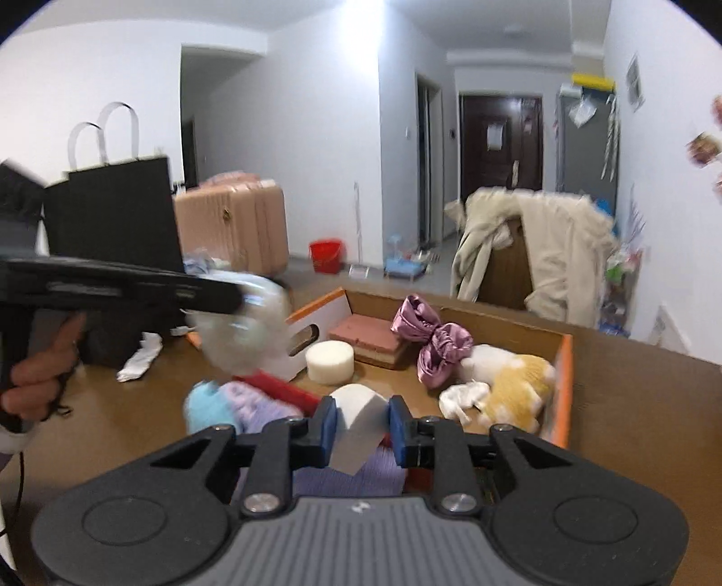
The round white foam near x=329, y=360 and the black paper bag near x=118, y=211 sit about 434 millimeters from each other.
Measured from the camera, the blurred pouch near x=243, y=328 is 173 millimeters away.
As the crow flies, the yellow-white plush near x=515, y=383 to the pink sponge block near x=365, y=338 is 206 millimeters.
